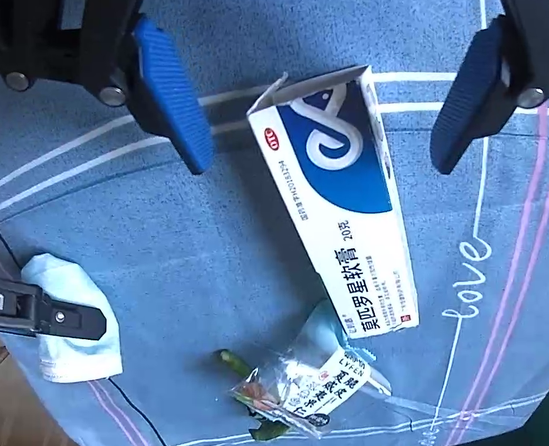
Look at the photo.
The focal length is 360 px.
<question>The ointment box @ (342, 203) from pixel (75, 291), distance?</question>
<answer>~0.158m.</answer>
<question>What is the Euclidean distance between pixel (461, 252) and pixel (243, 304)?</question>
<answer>~0.130m.</answer>
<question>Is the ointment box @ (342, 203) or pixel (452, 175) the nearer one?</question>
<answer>The ointment box @ (342, 203).</answer>
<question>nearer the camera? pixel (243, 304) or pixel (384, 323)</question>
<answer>Pixel (384, 323).</answer>
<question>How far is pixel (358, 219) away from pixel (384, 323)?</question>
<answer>~0.074m.</answer>
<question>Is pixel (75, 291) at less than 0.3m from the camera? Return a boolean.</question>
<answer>True</answer>
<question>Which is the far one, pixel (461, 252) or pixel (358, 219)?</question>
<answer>Pixel (461, 252).</answer>
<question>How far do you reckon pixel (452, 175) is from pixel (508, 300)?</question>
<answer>~0.111m.</answer>
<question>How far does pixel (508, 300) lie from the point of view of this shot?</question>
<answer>~0.198m.</answer>
